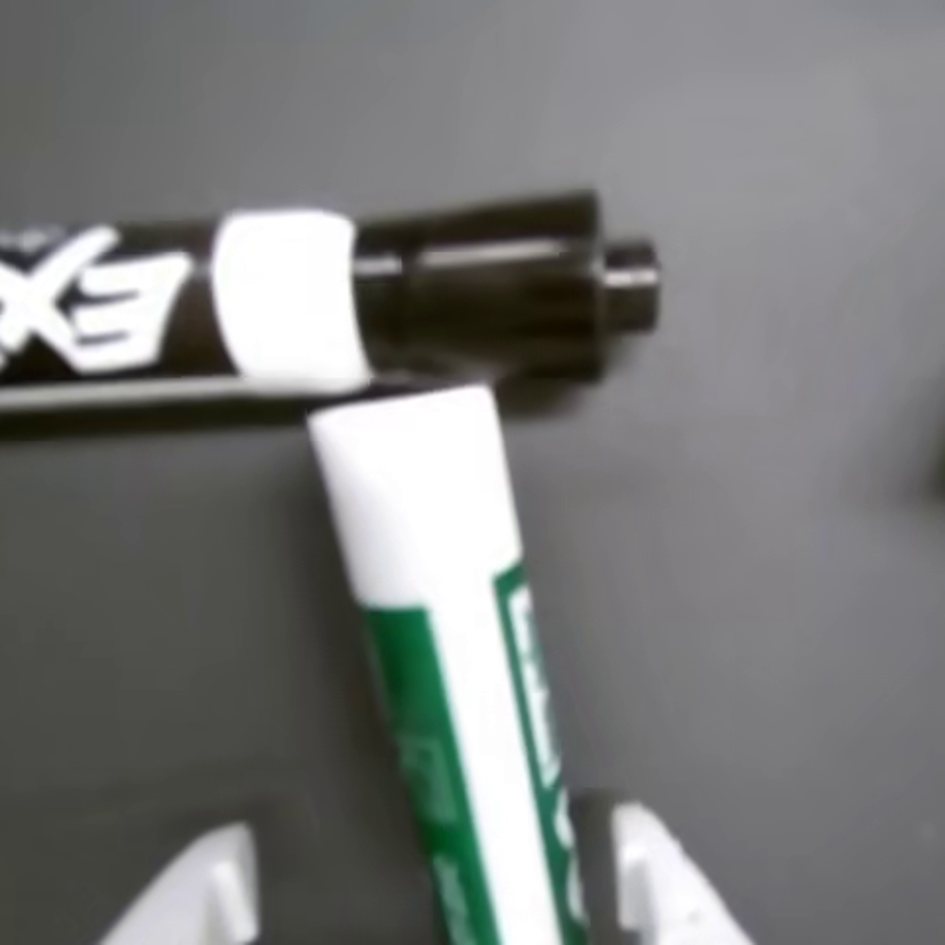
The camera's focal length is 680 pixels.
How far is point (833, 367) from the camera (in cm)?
7.5
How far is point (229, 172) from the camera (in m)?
0.07
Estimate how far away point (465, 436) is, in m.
0.06
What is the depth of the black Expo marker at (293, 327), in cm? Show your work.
Physical size ≈ 1.7 cm
Edges: (286, 211), (297, 394)
Size in pixels = sqrt((297 - 286)^2 + (394 - 211)^2) = 183 px
Depth = focal length * physical size / size in pixels = 680 * 1.7 / 183 = 6.3 cm
